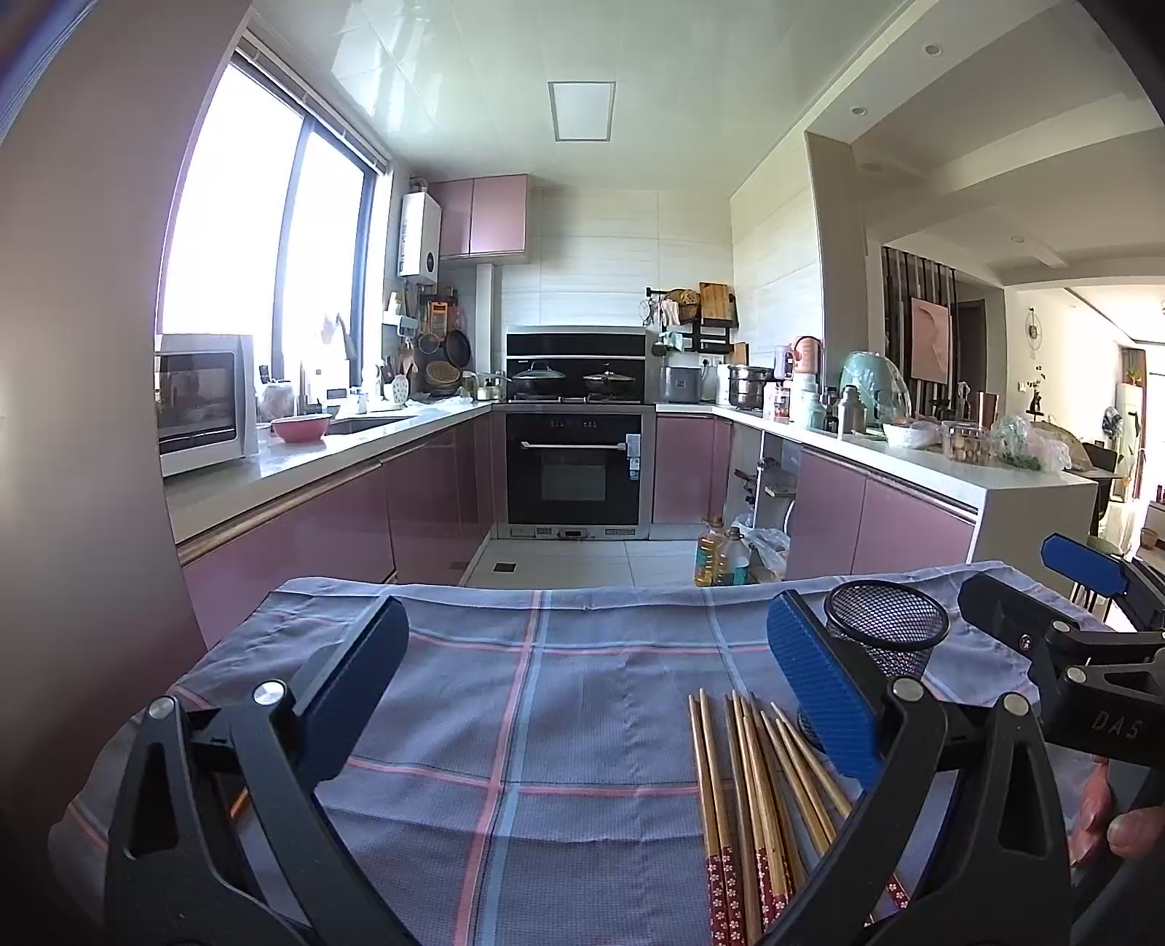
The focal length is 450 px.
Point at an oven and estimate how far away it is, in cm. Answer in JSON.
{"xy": [580, 474], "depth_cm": 255.1}
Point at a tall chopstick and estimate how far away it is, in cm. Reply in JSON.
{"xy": [705, 707], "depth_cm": 28.2}
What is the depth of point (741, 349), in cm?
275.1
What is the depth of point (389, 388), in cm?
224.0
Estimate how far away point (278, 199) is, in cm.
123.7
